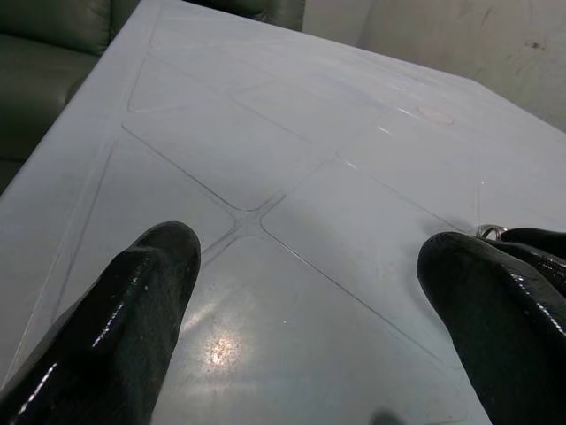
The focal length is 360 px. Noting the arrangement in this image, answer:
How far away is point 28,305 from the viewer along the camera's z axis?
0.341 ft

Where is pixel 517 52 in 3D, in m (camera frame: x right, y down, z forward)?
(0.587, -0.410, 0.922)

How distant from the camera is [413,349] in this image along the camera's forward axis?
0.13m

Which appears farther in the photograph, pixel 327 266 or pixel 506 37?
pixel 506 37

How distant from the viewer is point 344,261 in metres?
0.16

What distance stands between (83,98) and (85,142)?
0.06 metres

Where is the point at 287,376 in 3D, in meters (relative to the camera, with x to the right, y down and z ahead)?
(0.000, 0.050, 0.109)

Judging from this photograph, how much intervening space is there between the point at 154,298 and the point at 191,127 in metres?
0.18

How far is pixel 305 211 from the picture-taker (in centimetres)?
18.8

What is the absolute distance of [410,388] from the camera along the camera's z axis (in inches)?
4.62

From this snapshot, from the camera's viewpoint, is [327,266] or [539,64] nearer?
[327,266]

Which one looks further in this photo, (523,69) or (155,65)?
(523,69)

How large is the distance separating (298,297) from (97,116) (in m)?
0.17

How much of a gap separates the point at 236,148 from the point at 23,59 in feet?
3.31

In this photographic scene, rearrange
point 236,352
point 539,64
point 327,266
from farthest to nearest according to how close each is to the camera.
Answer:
point 539,64 → point 327,266 → point 236,352

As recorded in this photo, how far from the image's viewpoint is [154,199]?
162mm

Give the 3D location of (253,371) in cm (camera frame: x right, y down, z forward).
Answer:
(-1.1, 4.8, 10.8)

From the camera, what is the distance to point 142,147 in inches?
7.77

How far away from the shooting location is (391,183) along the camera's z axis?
0.25 metres

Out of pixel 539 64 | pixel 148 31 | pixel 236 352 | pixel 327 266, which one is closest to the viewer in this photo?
pixel 236 352

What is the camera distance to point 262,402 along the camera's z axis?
0.330ft

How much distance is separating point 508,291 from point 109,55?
0.35 m

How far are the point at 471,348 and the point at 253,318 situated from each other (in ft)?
0.23
